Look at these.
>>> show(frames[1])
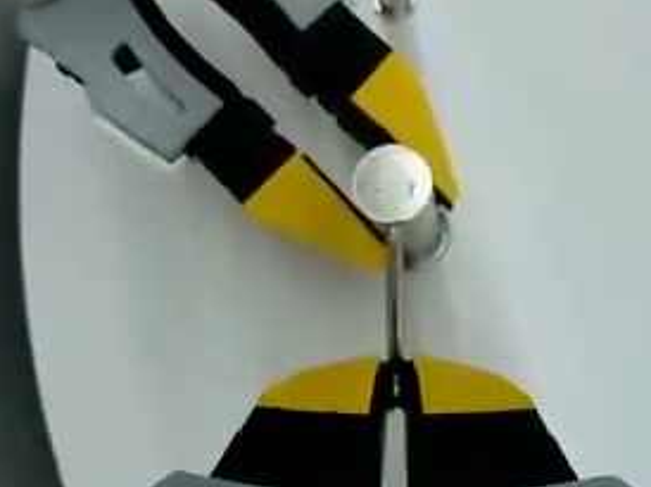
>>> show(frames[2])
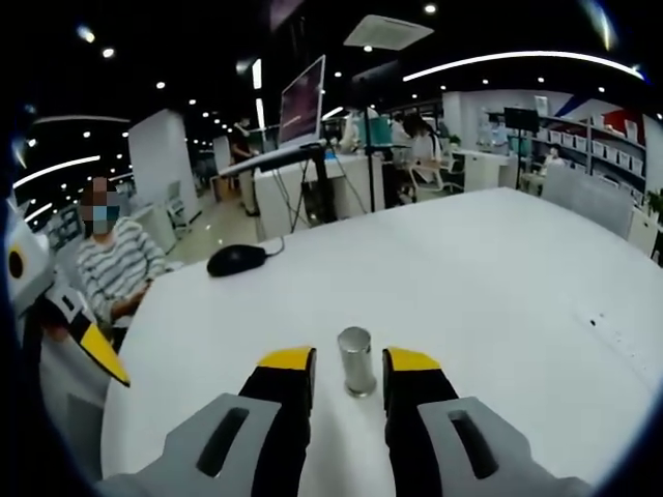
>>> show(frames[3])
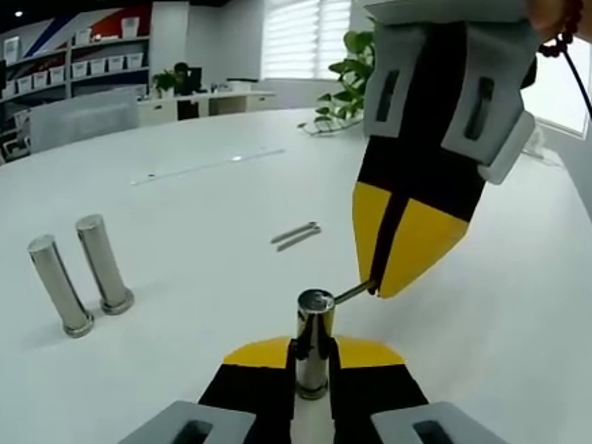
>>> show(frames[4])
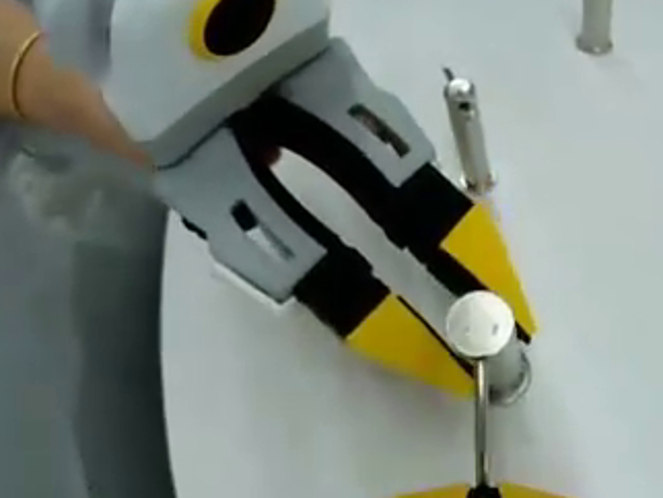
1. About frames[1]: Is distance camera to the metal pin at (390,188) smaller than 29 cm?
yes
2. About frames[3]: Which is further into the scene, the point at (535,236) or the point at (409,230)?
The point at (535,236) is further away.
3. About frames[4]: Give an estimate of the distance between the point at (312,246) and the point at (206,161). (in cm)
The distance is about 4.6 cm.
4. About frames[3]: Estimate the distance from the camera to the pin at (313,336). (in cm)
Depth: 10.4 cm.
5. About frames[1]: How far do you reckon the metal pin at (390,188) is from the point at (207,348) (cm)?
Best guess: 10.7 cm.
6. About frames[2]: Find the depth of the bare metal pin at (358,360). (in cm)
11.9 cm from the camera.
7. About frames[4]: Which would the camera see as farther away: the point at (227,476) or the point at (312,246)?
The point at (227,476) sits farther back.
